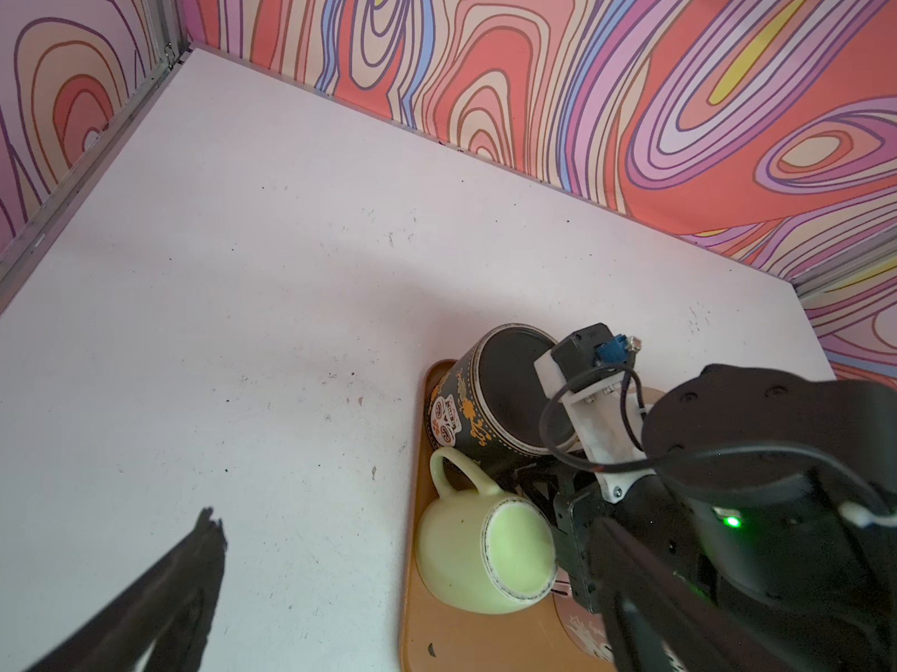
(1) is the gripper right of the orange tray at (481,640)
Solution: no
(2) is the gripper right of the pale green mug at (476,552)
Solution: no
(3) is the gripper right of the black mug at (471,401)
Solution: no
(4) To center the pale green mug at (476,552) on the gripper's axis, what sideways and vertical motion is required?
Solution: 4.6 cm right / 14.1 cm down
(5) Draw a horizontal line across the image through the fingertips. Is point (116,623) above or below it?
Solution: below
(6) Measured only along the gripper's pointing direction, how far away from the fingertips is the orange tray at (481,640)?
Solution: 10.5 cm
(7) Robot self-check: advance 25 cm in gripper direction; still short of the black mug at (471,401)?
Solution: no
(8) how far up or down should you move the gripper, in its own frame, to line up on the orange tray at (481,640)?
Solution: 26.4 cm down
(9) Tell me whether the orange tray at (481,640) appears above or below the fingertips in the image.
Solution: below
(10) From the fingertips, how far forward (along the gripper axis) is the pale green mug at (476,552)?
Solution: 9.4 cm
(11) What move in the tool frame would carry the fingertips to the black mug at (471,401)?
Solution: 5.2 cm right / 9.1 cm down / 17.6 cm forward
